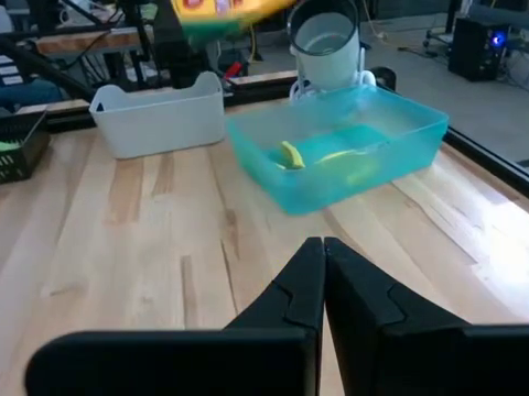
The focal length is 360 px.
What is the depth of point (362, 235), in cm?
38.6
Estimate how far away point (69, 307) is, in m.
0.32
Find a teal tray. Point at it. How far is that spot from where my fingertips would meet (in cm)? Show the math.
Where the fingertips would meet: at (328, 257), depth ≈ 10.9 cm
Teal tray: at (358, 124), depth ≈ 59.7 cm
Forward = object depth - fingertip depth = 59.7 - 10.9 = 48.8 cm
Right of the fingertips ≈ 9.7 cm
Down from the fingertips ≈ -13.7 cm
Total distance = √(forward² + right² + down²) = √(48.8² + 9.7² + (-13.7)²) = 51.6 cm
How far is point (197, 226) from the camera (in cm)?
41.3
